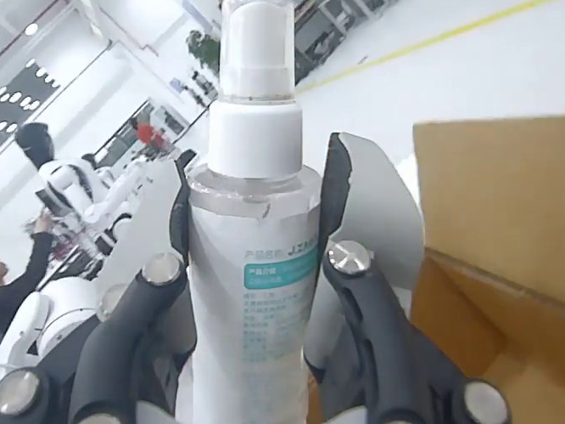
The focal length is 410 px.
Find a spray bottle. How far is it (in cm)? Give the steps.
Position in the image: (254, 203)
Edge pixels: (190, 214), (318, 214)
Size in the image = 318 − 190 = 128 px
Real size ≈ 3.4 cm
Distance = focal length × real size ÷ size in the image = 410 × 3.4 ÷ 128 = 10.9 cm
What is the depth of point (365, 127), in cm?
288.8
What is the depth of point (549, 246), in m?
0.249
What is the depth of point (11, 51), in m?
7.090
